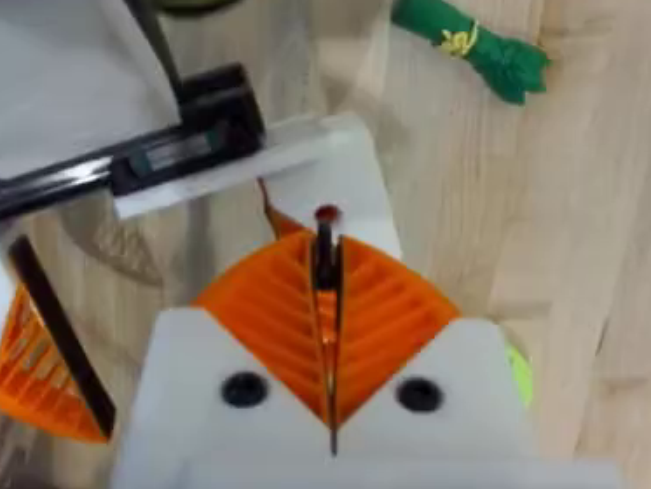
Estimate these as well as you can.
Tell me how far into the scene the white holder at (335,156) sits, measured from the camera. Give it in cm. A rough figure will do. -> 21
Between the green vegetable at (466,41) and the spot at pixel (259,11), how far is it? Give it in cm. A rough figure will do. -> 12
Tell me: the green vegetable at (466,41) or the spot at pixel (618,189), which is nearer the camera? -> green vegetable at (466,41)
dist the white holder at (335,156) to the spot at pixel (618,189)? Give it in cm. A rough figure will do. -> 29
